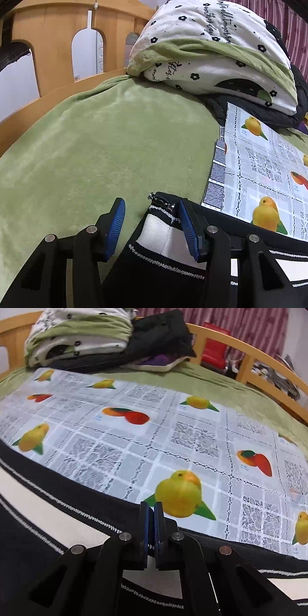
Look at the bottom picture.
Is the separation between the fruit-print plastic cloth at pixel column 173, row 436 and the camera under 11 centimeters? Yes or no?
no
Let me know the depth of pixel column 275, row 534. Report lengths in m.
0.144
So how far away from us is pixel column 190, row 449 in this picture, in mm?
222
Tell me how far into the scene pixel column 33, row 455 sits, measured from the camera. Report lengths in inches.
6.8
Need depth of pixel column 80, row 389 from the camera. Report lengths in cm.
32.1
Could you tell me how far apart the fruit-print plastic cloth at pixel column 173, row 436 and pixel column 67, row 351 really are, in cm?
51.0
